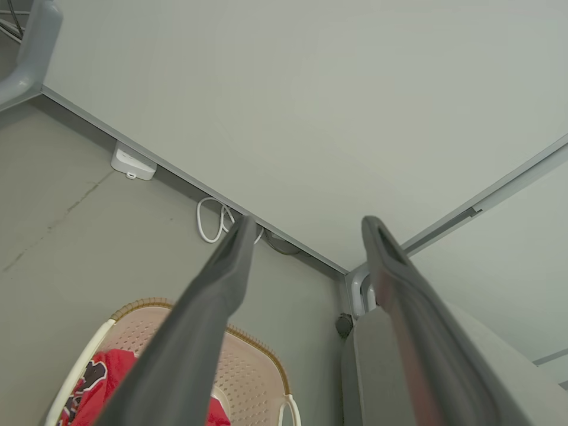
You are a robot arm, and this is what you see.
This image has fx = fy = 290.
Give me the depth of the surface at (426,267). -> 88.5 centimeters
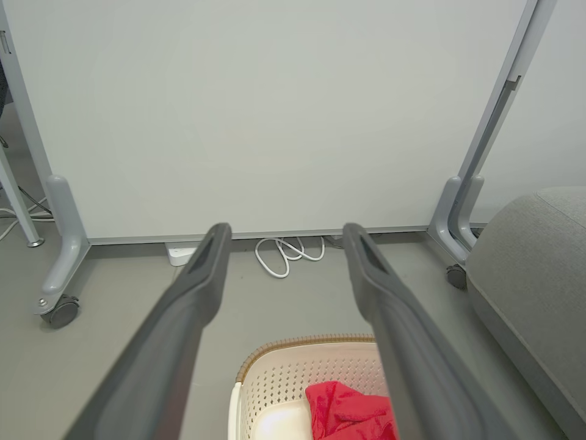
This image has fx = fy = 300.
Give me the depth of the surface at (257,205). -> 71.6 centimeters
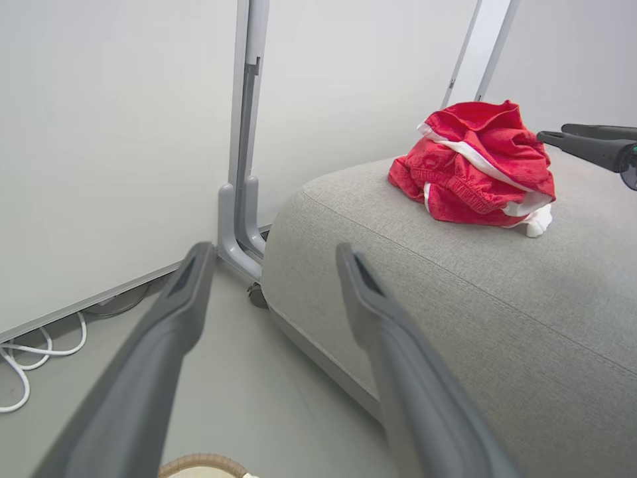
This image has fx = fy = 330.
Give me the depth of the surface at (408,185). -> 48.1 centimeters
